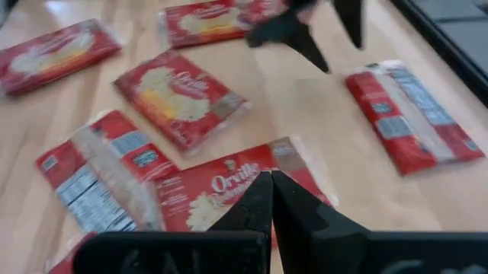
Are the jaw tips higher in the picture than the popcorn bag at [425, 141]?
no
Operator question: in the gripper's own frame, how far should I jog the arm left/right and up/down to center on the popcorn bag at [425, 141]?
right by 203 millimetres and down by 49 millimetres
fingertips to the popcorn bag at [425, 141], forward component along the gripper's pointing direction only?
175 millimetres
